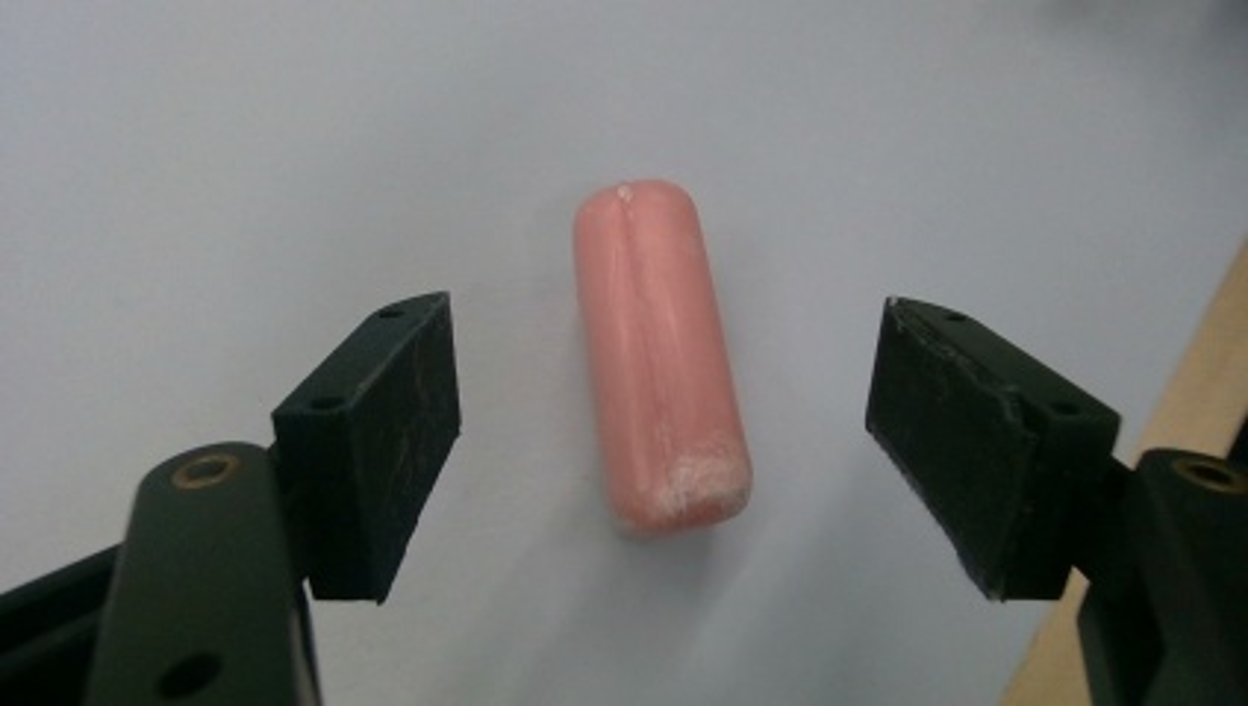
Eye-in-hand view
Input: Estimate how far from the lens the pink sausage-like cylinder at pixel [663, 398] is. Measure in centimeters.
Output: 12.9 cm from the camera.
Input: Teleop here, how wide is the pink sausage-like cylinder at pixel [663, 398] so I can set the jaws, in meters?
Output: I'd put it at 0.028 m.
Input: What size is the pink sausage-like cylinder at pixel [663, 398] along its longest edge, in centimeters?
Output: It comes to about 7.5 cm.
